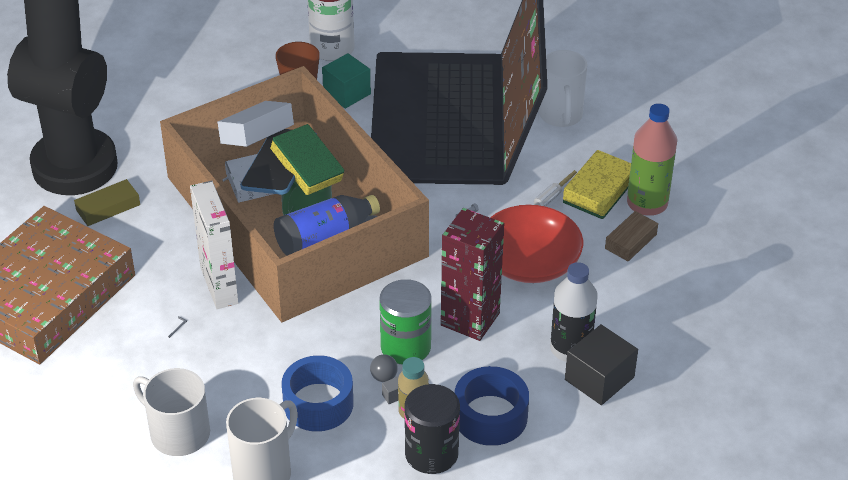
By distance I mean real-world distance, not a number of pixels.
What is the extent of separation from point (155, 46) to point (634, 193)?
2.987 ft

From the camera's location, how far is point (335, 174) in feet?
8.398

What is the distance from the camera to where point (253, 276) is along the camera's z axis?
8.266 feet

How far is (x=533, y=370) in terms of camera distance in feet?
7.947

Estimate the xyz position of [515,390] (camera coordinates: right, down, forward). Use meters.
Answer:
(0.128, 0.211, 2.346)

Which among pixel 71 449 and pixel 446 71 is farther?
pixel 446 71

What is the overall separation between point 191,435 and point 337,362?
0.232m

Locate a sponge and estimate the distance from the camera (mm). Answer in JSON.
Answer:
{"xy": [598, 184], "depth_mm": 2661}

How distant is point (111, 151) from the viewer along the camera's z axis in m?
2.708

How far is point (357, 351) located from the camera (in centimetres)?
244.7

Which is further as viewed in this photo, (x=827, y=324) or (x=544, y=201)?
(x=544, y=201)

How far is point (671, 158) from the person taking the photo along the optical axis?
2584 mm

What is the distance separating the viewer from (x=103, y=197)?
8.688 feet

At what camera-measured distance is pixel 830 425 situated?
2.351 metres

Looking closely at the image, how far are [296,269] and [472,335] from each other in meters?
0.276

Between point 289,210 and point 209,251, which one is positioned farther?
point 289,210

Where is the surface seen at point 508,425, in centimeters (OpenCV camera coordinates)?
(11.6, 25.5, 230.0)

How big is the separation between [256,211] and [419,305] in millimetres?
414
